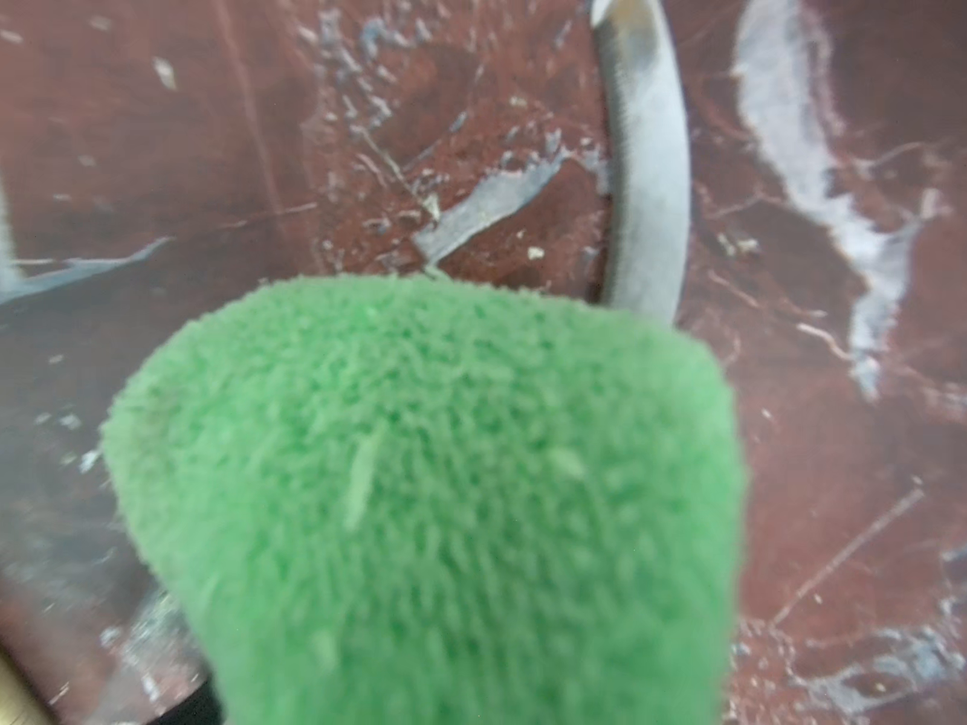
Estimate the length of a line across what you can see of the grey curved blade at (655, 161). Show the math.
Actual span ≈ 1.5 cm
Edge pixels: (609, 163), (690, 160)
Span in pixels = √((690 − 609)² + (163 − 160)²) = 81 px
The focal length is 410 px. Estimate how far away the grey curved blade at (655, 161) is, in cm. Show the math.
Depth = focal length × actual span / span in pixels = 410 × 1.5 / 81 = 7.6 cm
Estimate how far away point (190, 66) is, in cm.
8.3
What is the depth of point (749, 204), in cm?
8.3
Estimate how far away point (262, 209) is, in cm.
9.4
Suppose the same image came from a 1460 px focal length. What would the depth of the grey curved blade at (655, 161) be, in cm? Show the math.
Depth = focal length × actual span / span in pixels = 1460 × 1.5 / 81 = 27.0 cm
